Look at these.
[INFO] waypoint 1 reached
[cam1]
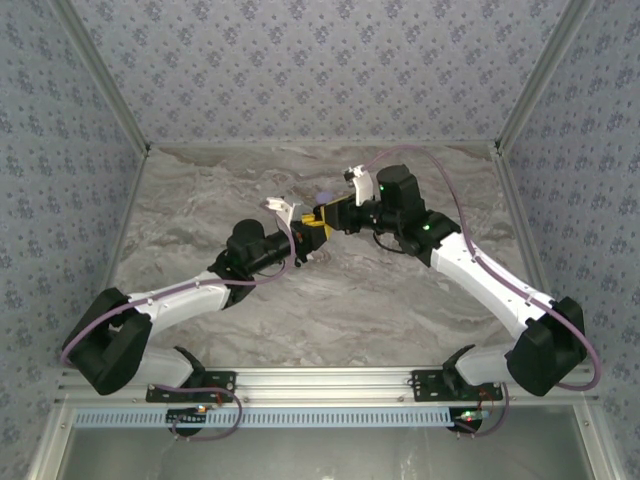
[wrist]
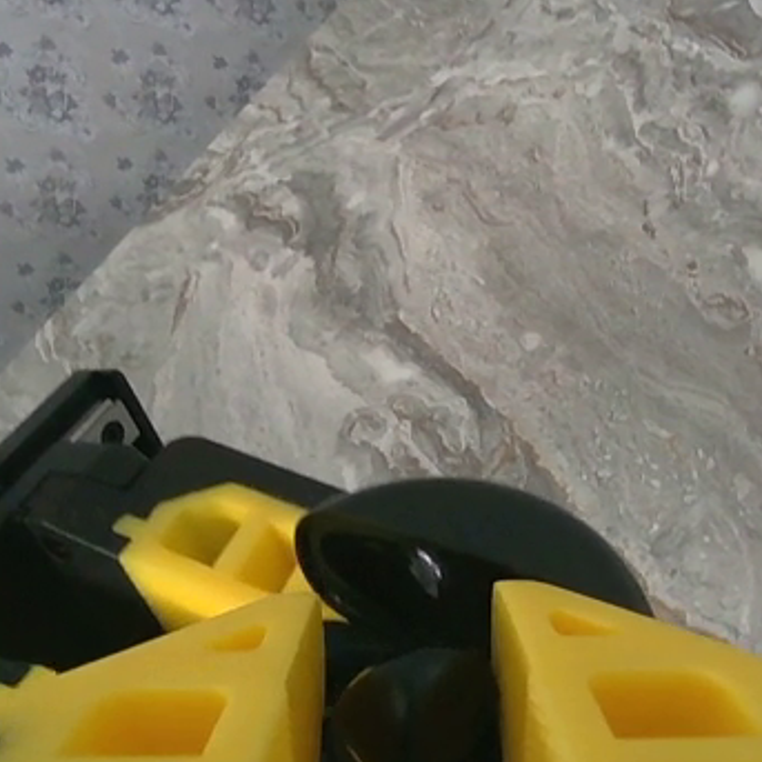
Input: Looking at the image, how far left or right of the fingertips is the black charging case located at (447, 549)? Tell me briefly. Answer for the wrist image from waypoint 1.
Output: Maybe 0.5cm to the right.
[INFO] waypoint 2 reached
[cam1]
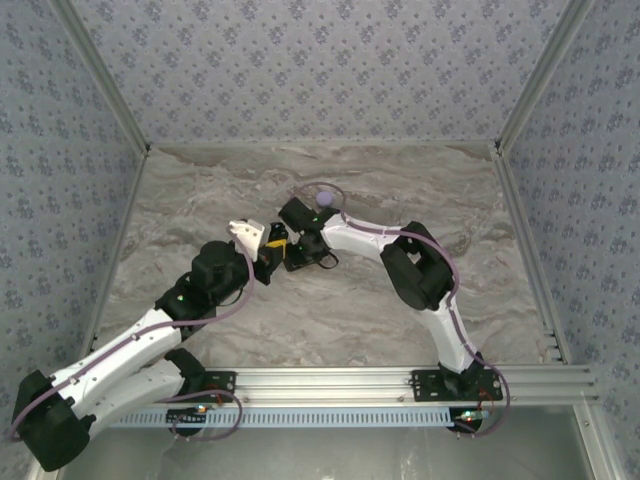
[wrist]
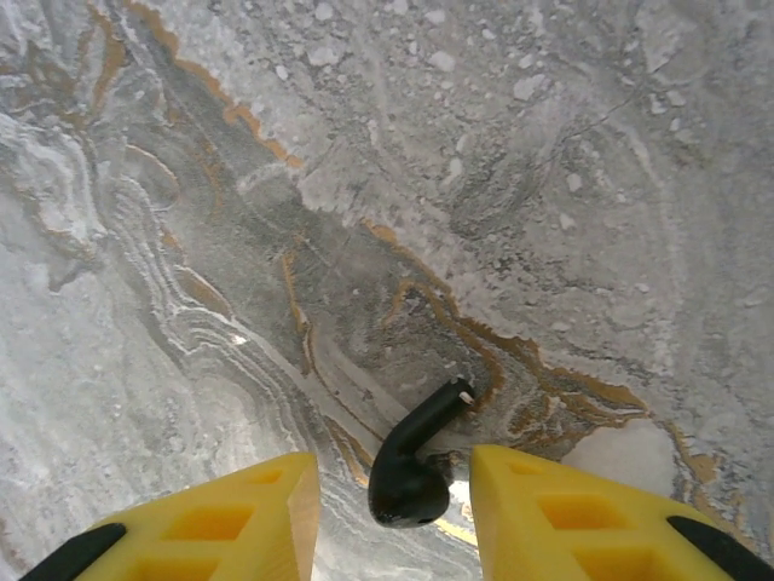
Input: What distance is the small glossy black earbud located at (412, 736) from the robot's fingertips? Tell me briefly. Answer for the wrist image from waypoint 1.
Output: The small glossy black earbud located at (412, 736) is 1.3cm away.
